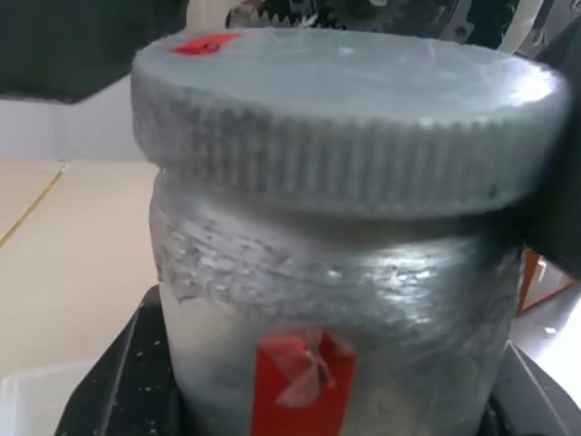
[INFO] which farther the spot at (479, 27) or the spot at (155, 400): spot at (479, 27)
[INFO] the jar at (354, 334) z distance from camera (inches): 2.1
